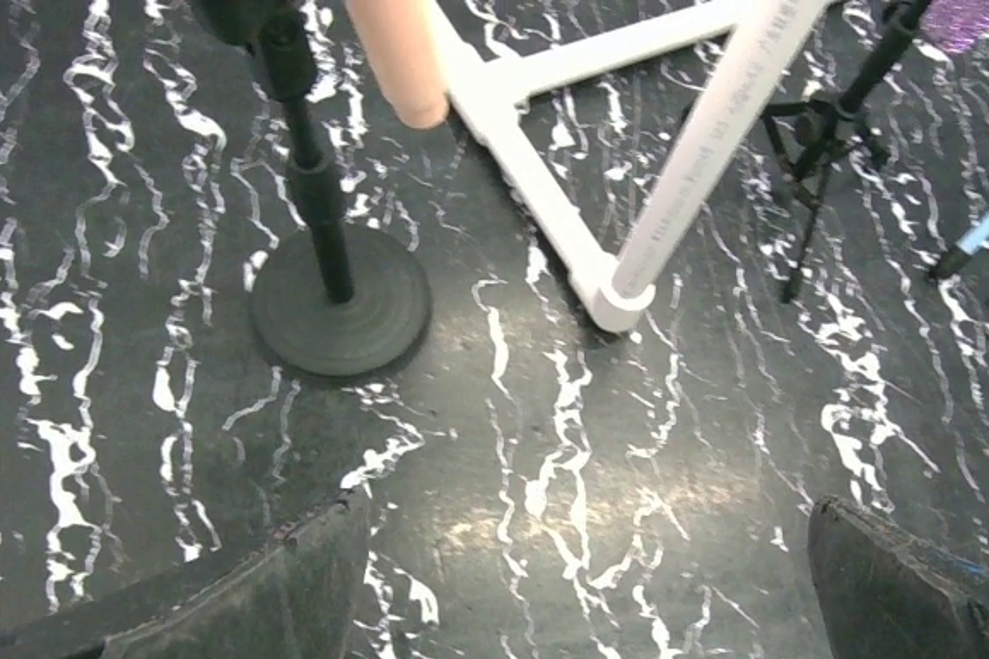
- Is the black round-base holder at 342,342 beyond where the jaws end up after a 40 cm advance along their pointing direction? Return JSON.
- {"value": false}
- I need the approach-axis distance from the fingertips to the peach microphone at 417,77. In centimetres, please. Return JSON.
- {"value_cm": 23.9}
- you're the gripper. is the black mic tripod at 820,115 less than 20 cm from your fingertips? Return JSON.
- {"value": false}
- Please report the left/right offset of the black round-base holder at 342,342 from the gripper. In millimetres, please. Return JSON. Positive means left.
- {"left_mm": 152}
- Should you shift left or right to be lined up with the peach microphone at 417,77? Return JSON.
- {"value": "left"}
